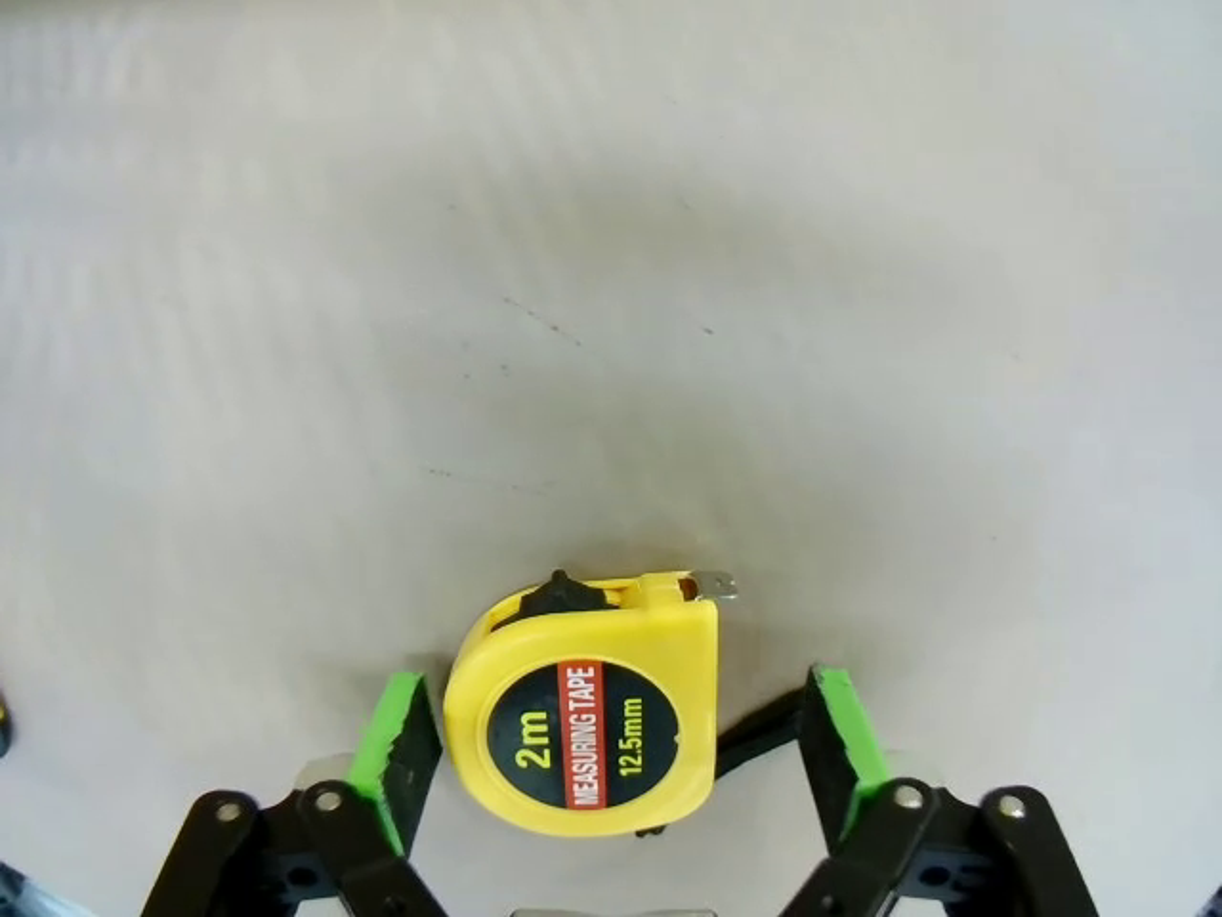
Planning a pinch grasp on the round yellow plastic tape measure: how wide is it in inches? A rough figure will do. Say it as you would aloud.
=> Two inches.
